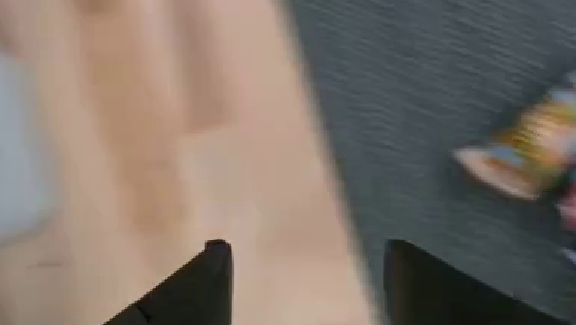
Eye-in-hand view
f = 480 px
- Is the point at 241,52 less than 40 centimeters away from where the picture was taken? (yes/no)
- yes
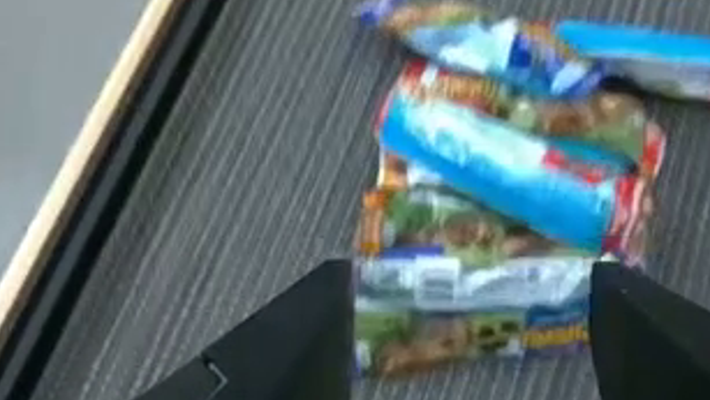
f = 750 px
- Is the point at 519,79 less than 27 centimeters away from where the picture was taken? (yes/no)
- no
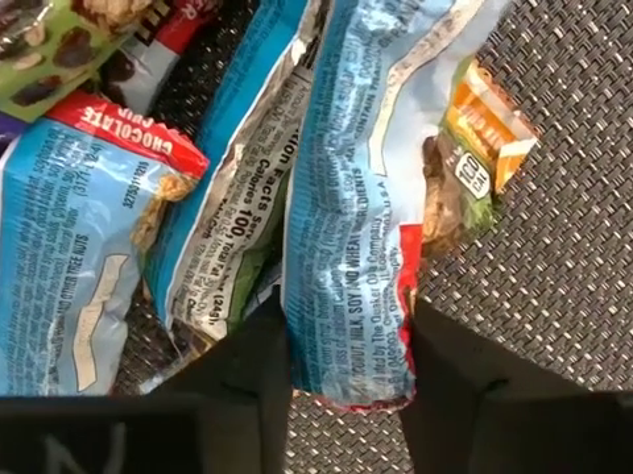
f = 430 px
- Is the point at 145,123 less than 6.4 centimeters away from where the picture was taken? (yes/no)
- no
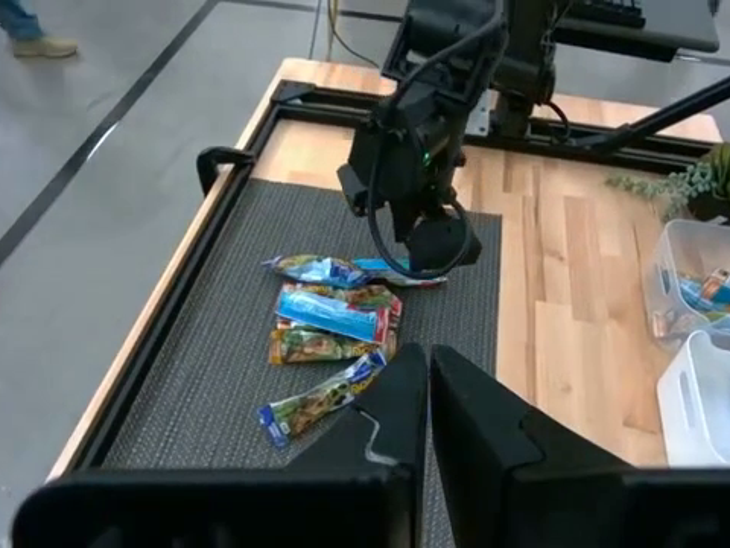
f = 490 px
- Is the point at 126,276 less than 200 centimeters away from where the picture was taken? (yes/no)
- yes
